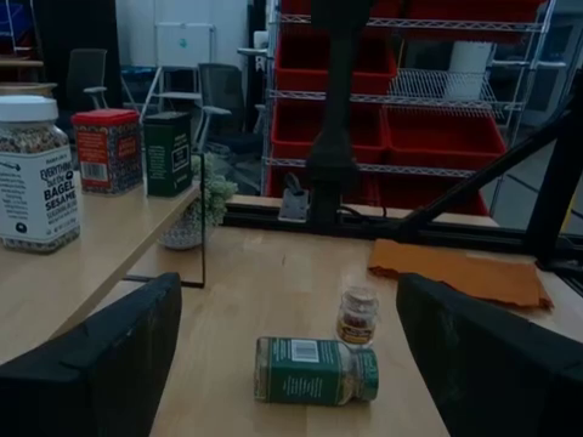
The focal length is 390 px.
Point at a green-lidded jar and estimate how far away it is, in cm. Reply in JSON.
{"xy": [316, 372], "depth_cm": 33.3}
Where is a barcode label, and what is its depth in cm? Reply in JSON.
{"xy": [303, 346], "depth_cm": 35.6}
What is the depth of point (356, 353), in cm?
35.5
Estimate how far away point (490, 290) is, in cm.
53.2
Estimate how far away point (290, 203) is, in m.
0.78
